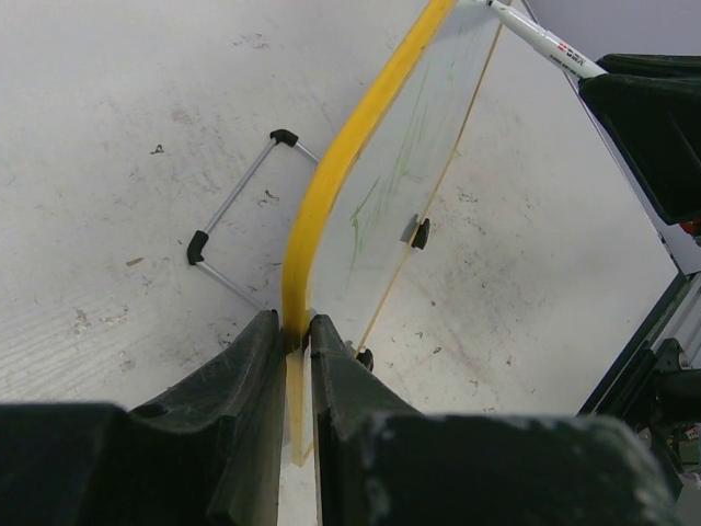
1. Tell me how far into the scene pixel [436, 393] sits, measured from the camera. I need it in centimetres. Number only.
43.6
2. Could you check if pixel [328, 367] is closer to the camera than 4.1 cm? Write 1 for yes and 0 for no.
0
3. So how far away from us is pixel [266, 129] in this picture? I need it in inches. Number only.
16.4
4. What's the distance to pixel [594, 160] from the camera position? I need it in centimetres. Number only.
72.8
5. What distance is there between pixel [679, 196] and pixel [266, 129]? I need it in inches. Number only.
12.0
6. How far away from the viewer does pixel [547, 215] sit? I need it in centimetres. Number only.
61.8
